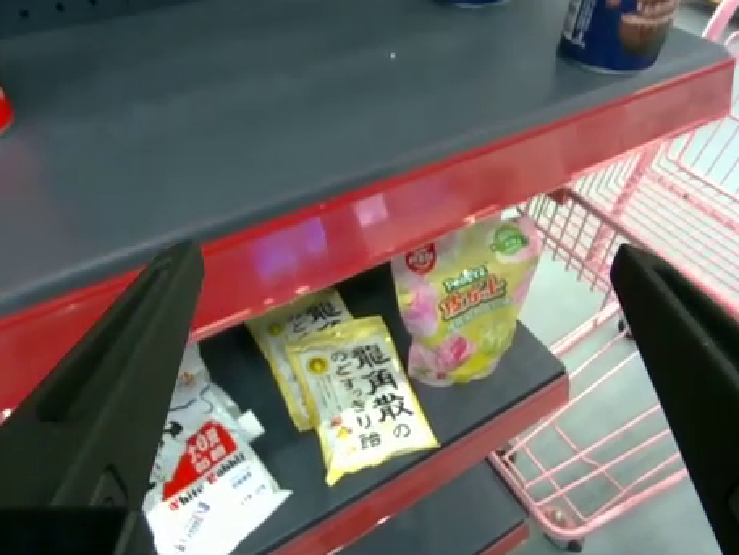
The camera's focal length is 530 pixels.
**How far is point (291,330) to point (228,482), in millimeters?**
214 millimeters

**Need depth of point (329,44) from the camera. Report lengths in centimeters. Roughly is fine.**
39 centimeters

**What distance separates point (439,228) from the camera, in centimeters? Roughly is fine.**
30 centimeters

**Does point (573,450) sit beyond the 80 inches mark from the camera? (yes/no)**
No

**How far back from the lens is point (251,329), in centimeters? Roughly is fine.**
72 centimeters

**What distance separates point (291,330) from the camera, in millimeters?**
704 millimeters

